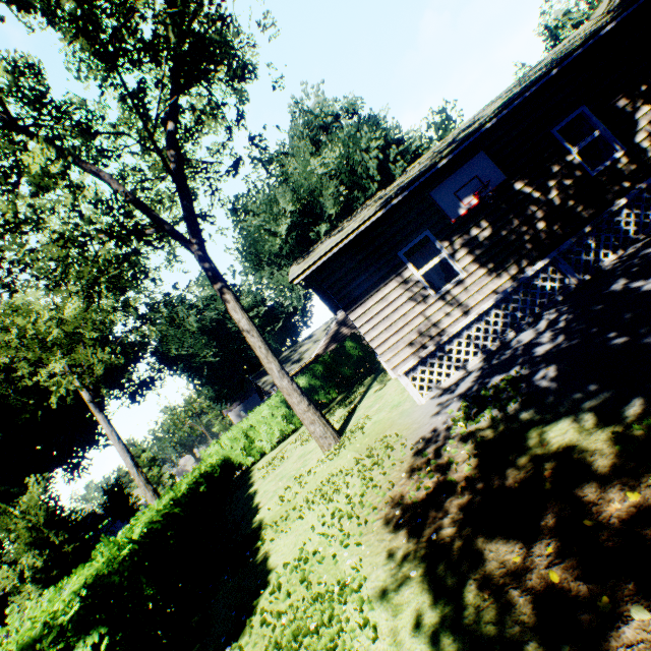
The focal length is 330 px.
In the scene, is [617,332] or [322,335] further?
[322,335]

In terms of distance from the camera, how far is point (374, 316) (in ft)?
29.0

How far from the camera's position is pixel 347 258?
896cm

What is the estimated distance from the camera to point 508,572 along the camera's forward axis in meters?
2.85

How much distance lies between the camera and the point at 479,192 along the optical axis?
319 inches

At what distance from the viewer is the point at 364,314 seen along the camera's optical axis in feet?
29.1

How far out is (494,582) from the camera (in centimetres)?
285

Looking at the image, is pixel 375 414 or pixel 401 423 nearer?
pixel 401 423

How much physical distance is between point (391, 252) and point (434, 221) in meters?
1.42

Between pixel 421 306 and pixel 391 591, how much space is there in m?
6.42

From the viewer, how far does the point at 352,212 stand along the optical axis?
102ft

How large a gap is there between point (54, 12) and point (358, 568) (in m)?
11.9

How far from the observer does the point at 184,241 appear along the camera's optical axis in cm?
1208

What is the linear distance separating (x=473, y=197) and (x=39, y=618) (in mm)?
10637

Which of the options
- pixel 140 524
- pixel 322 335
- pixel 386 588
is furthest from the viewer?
pixel 322 335

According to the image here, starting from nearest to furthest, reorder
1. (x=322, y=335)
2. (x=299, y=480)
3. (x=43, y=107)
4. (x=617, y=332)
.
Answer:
(x=617, y=332) → (x=299, y=480) → (x=43, y=107) → (x=322, y=335)

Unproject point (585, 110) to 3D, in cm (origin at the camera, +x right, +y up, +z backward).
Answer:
(669, 554, -838)

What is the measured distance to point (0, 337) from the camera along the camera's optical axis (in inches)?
818

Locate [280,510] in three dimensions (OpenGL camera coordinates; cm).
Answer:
(-126, -515, -908)

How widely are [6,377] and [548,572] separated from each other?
2947 centimetres

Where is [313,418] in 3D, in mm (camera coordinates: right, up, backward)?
(-410, -3266, -11422)

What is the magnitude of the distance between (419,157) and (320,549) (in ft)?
113

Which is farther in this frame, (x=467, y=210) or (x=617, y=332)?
(x=467, y=210)
